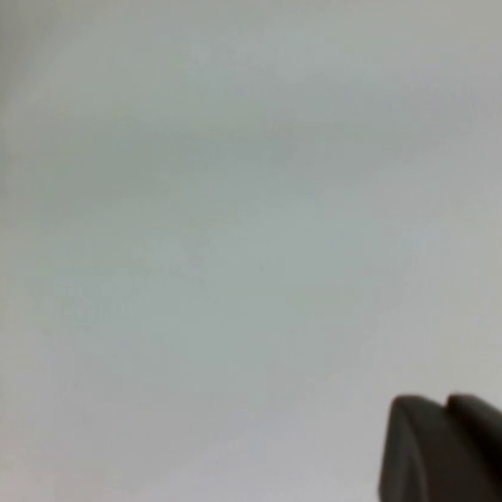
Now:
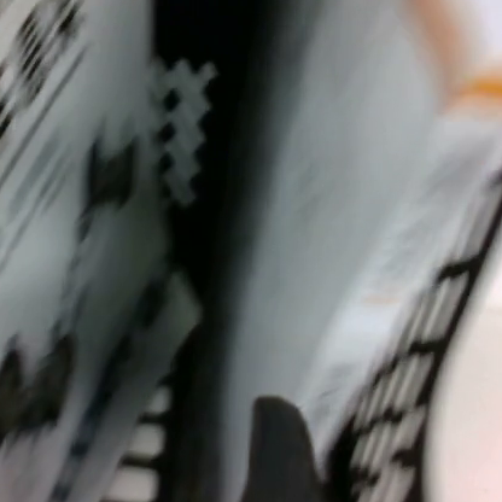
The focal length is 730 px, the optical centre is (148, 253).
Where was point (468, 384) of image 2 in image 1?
out of view
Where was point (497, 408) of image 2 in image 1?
out of view
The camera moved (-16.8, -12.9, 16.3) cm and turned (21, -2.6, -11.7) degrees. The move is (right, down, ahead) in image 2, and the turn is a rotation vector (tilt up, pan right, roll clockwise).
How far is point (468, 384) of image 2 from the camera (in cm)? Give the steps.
Match in image 1: out of view, so can't triangulate
Estimated depth ≈ 39.3 cm
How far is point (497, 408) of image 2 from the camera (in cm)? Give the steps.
Match in image 1: out of view, so can't triangulate
Estimated depth ≈ 38.4 cm
